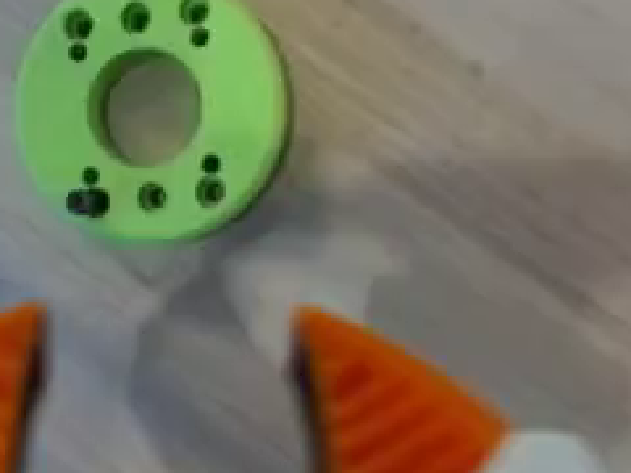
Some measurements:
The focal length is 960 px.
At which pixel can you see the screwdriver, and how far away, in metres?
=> I don't see a screwdriver.
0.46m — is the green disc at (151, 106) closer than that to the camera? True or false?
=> true
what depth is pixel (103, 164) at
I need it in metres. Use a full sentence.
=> Looking through the camera, pixel (103, 164) is about 0.310m away.
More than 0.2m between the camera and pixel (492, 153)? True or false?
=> true
